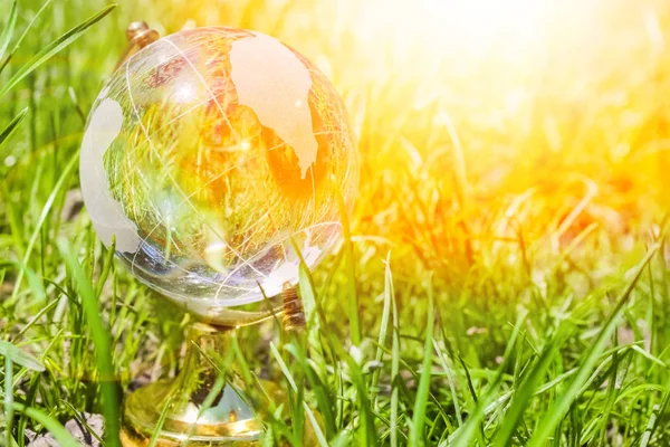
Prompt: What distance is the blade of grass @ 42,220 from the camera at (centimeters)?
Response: 32.3 cm

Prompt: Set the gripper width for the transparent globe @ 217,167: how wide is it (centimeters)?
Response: 7.6 cm

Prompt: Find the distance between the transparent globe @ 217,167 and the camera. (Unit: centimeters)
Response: 29.0 cm

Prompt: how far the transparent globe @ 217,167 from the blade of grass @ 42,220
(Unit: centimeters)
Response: 6.5 cm

